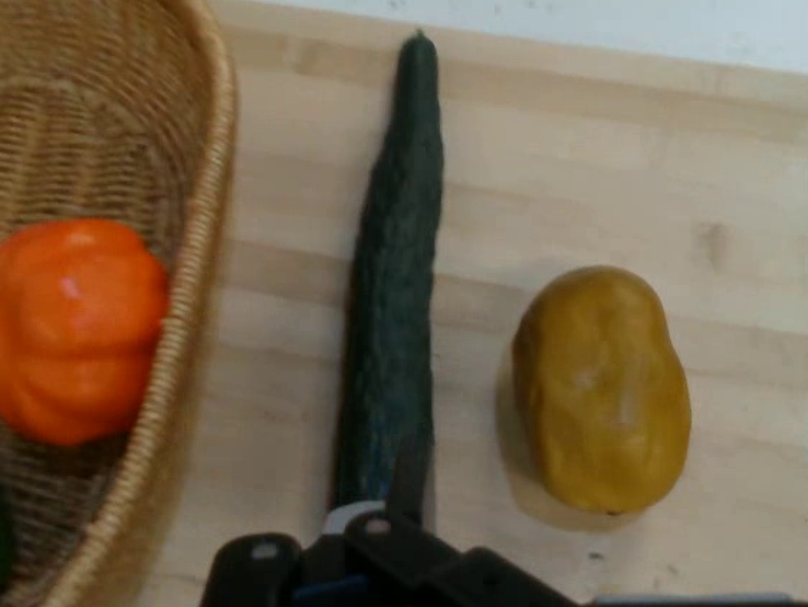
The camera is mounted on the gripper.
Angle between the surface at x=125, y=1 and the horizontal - 74°
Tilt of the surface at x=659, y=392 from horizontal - 24°
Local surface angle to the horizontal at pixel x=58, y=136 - 5°
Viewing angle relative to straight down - 27°
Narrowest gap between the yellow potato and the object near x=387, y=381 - 3.0 cm
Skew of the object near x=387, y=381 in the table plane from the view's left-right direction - 87°
